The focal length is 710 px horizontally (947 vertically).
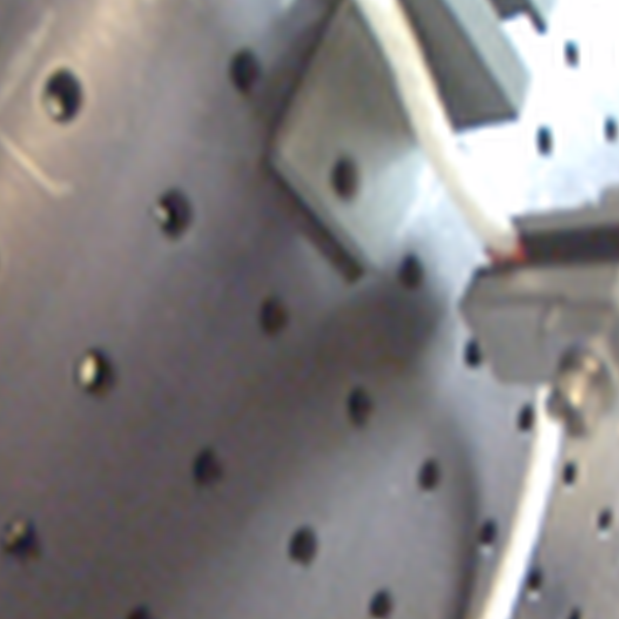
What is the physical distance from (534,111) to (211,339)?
10.1cm

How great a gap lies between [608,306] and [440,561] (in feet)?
0.238

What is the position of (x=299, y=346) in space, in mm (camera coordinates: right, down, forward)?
(-2, 5, 137)

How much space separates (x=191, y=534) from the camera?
125mm

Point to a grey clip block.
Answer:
(380, 144)

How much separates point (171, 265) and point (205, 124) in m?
0.020

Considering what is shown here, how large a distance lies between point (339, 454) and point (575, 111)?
10.3cm

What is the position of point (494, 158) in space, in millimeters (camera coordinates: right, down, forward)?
(45, -28, 168)

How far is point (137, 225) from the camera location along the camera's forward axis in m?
0.118

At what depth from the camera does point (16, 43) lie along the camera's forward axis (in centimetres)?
10.4

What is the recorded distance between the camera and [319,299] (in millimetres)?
139

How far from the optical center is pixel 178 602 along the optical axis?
0.124 metres

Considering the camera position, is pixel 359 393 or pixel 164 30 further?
pixel 359 393

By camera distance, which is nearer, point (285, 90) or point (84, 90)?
point (84, 90)

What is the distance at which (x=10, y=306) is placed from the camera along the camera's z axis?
106 millimetres

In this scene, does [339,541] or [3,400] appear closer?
[3,400]

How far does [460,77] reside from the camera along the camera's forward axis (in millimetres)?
135

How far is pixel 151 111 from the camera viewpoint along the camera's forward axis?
11.8 centimetres
